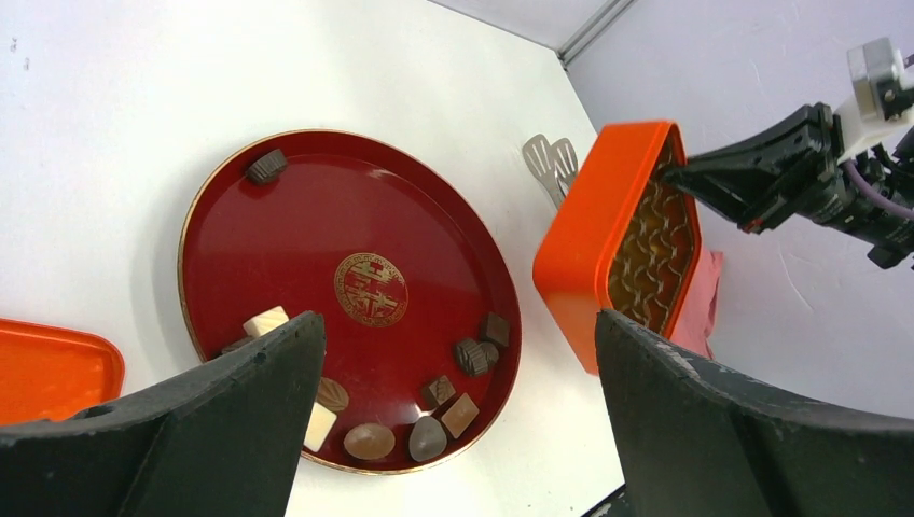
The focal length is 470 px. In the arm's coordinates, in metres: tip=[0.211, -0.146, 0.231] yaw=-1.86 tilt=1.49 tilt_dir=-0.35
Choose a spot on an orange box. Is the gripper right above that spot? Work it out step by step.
Orange box: pixel (620, 282)
Going straight down, the gripper lands at: (265, 445)
Gap right in the picture ≈ 0.237 m
Gap up in the picture ≈ 0.141 m
Picture right, in the arm's axes = (cos(yaw), sin(yaw)) = (cos(-1.86), sin(-1.86)) = (-0.285, -0.958)
Picture up, in the arm's axes = (-sin(yaw), cos(yaw)) = (0.958, -0.285)
Move = gap right × picture right + gap up × picture up = 0.237 × (-0.285, -0.958) + 0.141 × (0.958, -0.285) = (0.068, -0.267) m
Target = tip + move = (0.211, -0.146) + (0.068, -0.267) = (0.279, -0.413) m
Length of the move = √(0.068² + (-0.267)²) = 0.276 m
Lined up (within 0.02 m)? 0.276 ≥ 0.02, so no
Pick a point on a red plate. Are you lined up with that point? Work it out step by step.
Red plate: pixel (357, 220)
Going straight down, the gripper lands at: (265, 445)
Gap right in the picture ≈ 0.037 m
Gap up in the picture ≈ 0.200 m
Picture right, in the arm's axes = (cos(yaw), sin(yaw)) = (cos(-1.86), sin(-1.86)) = (-0.285, -0.958)
Picture up, in the arm's axes = (-sin(yaw), cos(yaw)) = (0.958, -0.285)
Move = gap right × picture right + gap up × picture up = 0.037 × (-0.285, -0.958) + 0.200 × (0.958, -0.285) = (0.181, -0.092) m
Target = tip + move = (0.211, -0.146) + (0.181, -0.092) = (0.392, -0.238) m
Length of the move = √(0.181² + (-0.092)²) = 0.203 m
Lined up (within 0.02 m)? 0.203 ≥ 0.02, so no
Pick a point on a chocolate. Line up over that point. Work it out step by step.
Chocolate: pixel (458, 417)
Going straight down, the gripper lands at: (265, 445)
Gap right in the picture ≈ 0.140 m
Gap up in the picture ≈ 0.035 m
Picture right, in the arm's axes = (cos(yaw), sin(yaw)) = (cos(-1.86), sin(-1.86)) = (-0.285, -0.958)
Picture up, in the arm's axes = (-sin(yaw), cos(yaw)) = (0.958, -0.285)
Move = gap right × picture right + gap up × picture up = 0.140 × (-0.285, -0.958) + 0.035 × (0.958, -0.285) = (-0.006, -0.144) m
Target = tip + move = (0.211, -0.146) + (-0.006, -0.144) = (0.205, -0.290) m
Length of the move = √((-0.006)² + (-0.144)²) = 0.144 m
Lined up to begin with (within 0.02 m)? 0.144 ≥ 0.02, so no
